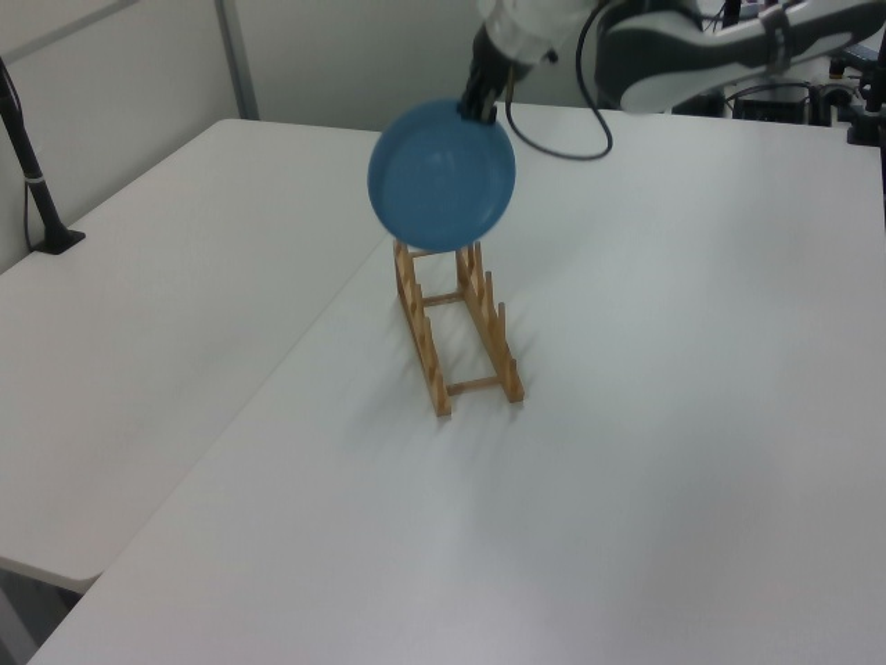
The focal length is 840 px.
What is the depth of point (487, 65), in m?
0.923
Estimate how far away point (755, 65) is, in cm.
77.9
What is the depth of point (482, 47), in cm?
91.4
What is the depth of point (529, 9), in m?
0.819
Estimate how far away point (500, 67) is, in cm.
91.4
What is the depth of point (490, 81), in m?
0.941
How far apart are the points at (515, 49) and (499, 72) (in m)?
0.056
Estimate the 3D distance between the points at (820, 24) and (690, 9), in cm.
11.5
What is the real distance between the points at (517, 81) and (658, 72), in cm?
20.7
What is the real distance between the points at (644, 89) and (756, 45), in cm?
10.3
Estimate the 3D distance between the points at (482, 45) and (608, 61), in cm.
17.5
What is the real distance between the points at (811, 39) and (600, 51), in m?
0.188
